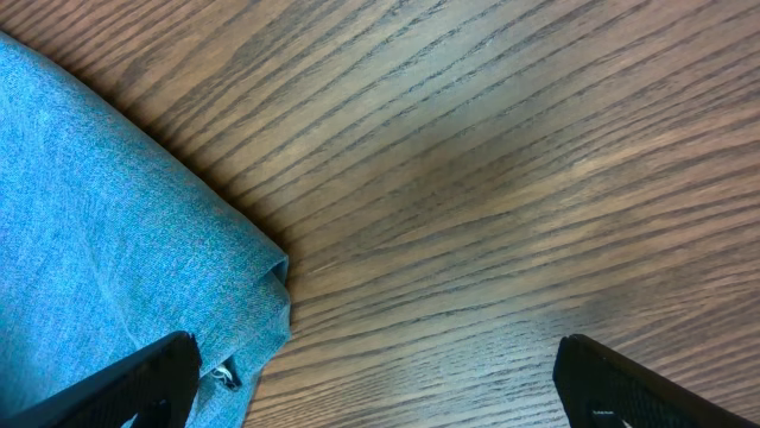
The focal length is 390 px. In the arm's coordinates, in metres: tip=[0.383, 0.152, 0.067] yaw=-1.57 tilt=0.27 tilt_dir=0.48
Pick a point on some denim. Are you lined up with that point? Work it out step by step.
Denim: pixel (135, 260)
Going straight down, the gripper lands at: (399, 259)
Gap right in the image ~ -0.105 m
Gap up in the image ~ 0.003 m
Image right, in the arm's axes = (cos(yaw), sin(yaw)) = (cos(-1.57), sin(-1.57)) = (0.001, -1.000)
Image up, in the arm's axes = (-sin(yaw), cos(yaw)) = (1.000, 0.001)
Move = gap right * image right + gap up * image up = -0.105 * (0.001, -1.000) + 0.003 * (1.000, 0.001) = (0.003, 0.105) m
Target = tip + move = (0.383, 0.152) + (0.003, 0.105) = (0.386, 0.257) m
Distance to move = sqrt(0.003**2 + 0.105**2) = 0.105 m
Lined up (within 0.02 m)? 0.105 >= 0.02, so no
